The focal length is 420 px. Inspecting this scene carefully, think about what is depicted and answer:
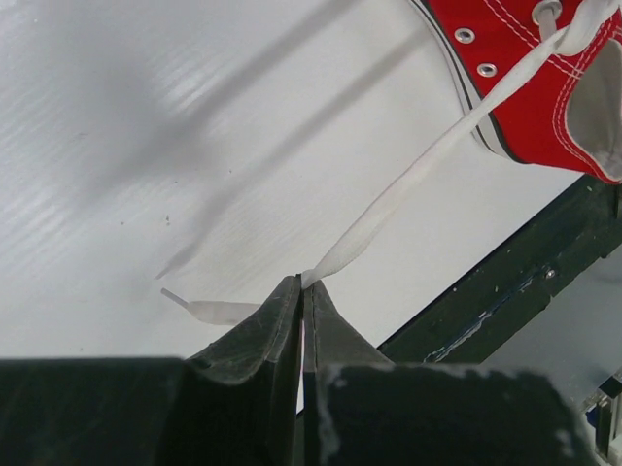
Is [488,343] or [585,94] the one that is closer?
[585,94]

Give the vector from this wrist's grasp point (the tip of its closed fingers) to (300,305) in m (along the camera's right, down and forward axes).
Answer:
(-0.001, 0.002, -0.032)

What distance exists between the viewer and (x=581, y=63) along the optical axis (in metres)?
0.171

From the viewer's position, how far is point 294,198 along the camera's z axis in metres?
0.221

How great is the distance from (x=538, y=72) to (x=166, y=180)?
16.6 cm

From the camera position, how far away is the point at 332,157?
0.718ft

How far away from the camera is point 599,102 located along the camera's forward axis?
21.6 centimetres

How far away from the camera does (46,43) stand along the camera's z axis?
0.471 ft

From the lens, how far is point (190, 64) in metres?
0.167

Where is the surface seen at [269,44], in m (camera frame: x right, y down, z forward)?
(-0.017, -0.079, 0.177)

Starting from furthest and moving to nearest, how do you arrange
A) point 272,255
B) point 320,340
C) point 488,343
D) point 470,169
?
1. point 488,343
2. point 470,169
3. point 272,255
4. point 320,340

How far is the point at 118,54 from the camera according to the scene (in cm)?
15.5

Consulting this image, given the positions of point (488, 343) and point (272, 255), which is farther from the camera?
point (488, 343)

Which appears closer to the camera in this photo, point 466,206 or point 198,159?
point 198,159

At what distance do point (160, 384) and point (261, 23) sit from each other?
0.169m

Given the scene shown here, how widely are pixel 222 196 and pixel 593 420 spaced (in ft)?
2.913

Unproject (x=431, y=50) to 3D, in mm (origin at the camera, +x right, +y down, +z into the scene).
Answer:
(61, -93, 214)

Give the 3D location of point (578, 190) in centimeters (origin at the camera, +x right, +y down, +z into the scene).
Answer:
(22.4, -3.5, 34.6)

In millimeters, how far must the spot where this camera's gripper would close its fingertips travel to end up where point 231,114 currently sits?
85

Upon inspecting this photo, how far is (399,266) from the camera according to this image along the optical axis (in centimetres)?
28.8

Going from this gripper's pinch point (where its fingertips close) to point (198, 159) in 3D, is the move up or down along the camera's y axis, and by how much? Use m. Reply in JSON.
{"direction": "up", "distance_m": 0.051}

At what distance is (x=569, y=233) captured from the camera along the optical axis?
0.370m

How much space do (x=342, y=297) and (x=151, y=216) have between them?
0.136 meters

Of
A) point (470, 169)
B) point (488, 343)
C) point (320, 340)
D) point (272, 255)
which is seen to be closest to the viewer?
point (320, 340)

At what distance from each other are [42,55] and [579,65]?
0.671 ft

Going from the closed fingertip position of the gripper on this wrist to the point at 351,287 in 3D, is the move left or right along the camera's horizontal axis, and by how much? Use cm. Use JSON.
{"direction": "right", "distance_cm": 2.8}

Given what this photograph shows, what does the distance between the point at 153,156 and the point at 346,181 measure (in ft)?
0.330
